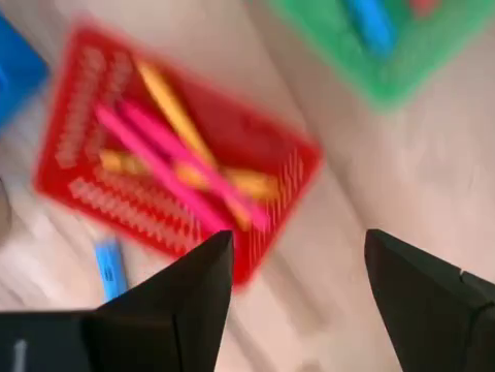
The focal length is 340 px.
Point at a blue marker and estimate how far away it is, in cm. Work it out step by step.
Pixel: (375, 27)
Edge pixels: (358, 31), (389, 18)
Size in the image = sqrt((389 - 358)^2 + (31 - 18)^2) = 34 px
Real size ≈ 1.9 cm
Depth = focal length * real size / size in the image = 340 * 1.9 / 34 = 19.0 cm
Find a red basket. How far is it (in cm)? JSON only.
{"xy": [126, 200], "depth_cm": 24.2}
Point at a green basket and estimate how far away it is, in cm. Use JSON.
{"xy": [432, 35], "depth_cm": 20.3}
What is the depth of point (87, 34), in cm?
18.1
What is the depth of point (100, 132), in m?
0.229
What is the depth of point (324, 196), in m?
0.255
